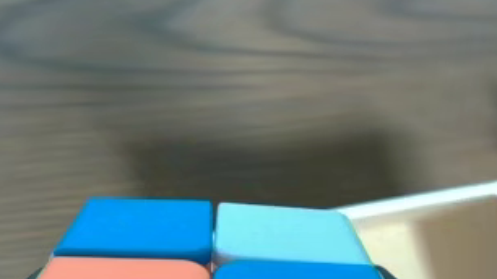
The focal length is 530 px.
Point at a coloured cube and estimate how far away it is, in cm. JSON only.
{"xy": [125, 227], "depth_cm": 9.2}
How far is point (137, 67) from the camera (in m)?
0.368
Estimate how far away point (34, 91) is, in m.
0.347
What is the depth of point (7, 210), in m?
0.315
